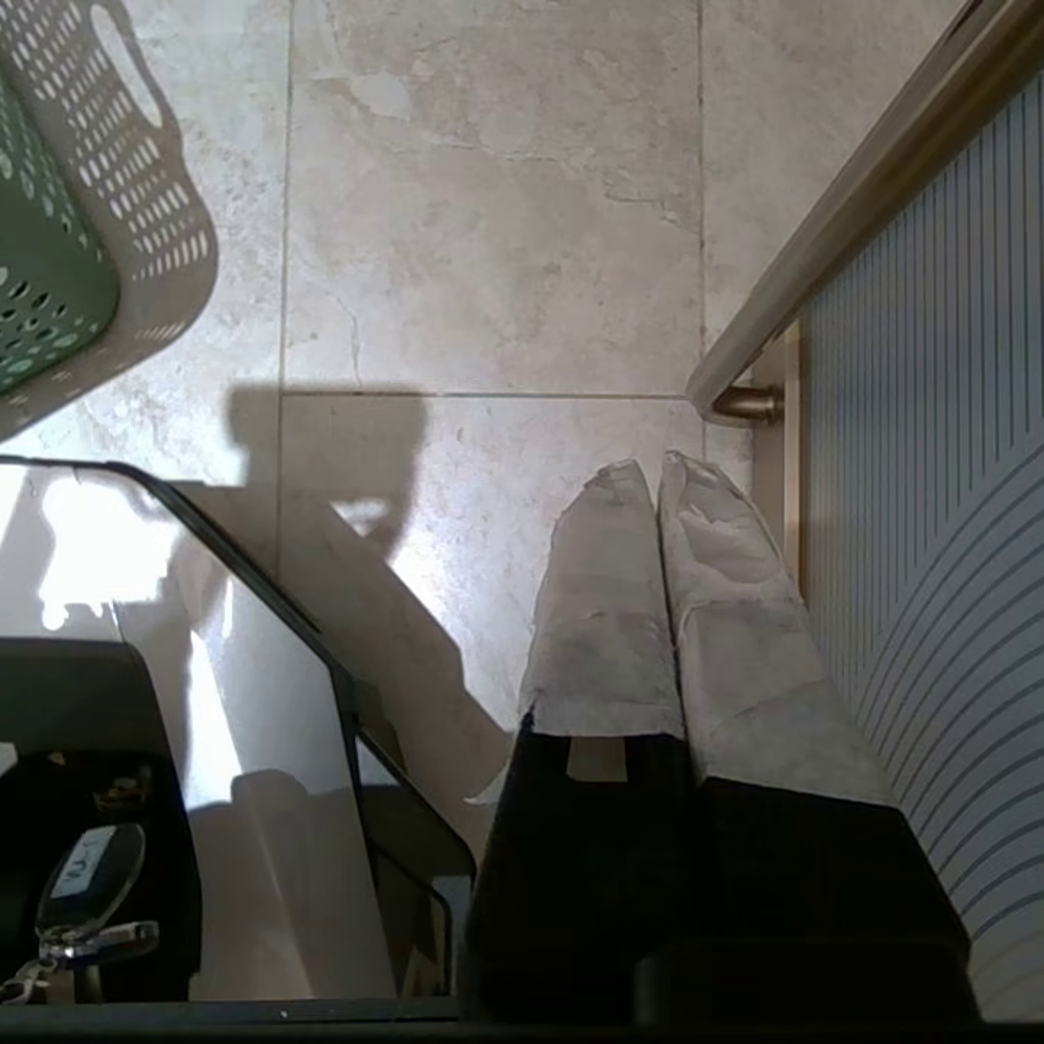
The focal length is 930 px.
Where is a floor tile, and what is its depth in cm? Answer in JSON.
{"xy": [498, 118], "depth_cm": 74.0}
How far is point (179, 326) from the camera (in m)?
0.722
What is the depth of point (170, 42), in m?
0.735
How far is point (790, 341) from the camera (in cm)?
63.8
